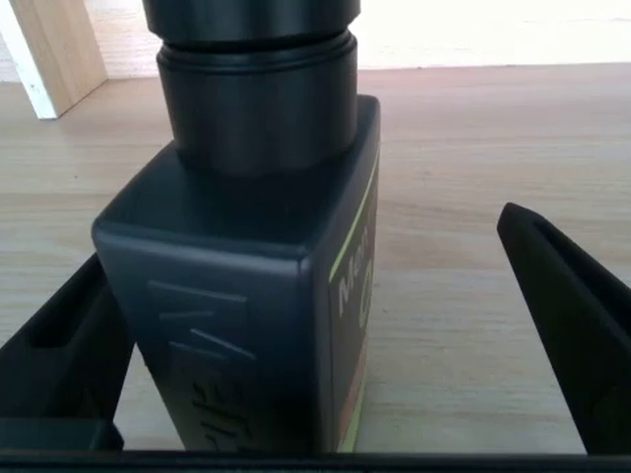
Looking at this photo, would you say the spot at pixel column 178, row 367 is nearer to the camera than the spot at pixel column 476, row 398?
Yes

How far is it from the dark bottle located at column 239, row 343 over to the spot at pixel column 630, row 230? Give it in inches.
Going straight from the dark bottle located at column 239, row 343 to the spot at pixel column 630, row 230 covers 8.9 inches.

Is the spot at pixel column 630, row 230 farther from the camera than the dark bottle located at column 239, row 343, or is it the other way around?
Seen from the camera, of the spot at pixel column 630, row 230 and the dark bottle located at column 239, row 343 the further one is the spot at pixel column 630, row 230.

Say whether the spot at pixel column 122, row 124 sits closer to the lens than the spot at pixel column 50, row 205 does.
No

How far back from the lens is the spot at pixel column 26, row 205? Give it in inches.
The spot at pixel column 26, row 205 has a depth from the camera of 10.2 inches.

